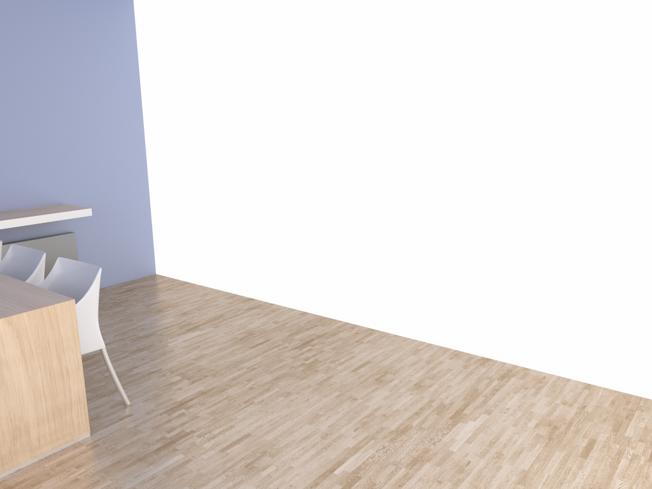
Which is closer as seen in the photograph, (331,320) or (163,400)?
(163,400)

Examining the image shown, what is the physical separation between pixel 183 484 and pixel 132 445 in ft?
1.47

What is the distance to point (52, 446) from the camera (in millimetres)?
2674

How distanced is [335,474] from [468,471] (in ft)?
1.94

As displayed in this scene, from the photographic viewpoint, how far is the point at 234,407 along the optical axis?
3.09 meters

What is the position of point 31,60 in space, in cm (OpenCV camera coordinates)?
(-240, -150, 461)

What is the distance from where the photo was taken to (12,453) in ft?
8.29

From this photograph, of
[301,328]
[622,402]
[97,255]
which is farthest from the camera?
[97,255]

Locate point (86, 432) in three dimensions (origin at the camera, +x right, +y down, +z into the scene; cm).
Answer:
(-119, 94, 281)

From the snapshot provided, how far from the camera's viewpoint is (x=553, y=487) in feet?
7.83

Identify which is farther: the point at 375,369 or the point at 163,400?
the point at 375,369

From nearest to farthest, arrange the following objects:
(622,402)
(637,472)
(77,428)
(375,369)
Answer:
(637,472) → (77,428) → (622,402) → (375,369)

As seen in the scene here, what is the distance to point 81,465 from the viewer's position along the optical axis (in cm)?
259

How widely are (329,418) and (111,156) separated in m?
3.53

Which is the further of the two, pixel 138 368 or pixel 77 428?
pixel 138 368

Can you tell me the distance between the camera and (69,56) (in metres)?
4.84

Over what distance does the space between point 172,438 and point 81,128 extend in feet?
10.8

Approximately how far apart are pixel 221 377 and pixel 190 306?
1.45 meters

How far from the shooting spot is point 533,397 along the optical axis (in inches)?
124

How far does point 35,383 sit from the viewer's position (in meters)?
2.57

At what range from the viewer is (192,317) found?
452cm

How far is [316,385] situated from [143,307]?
2089 millimetres

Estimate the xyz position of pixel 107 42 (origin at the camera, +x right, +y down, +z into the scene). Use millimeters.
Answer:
(-1976, -1821, 5102)
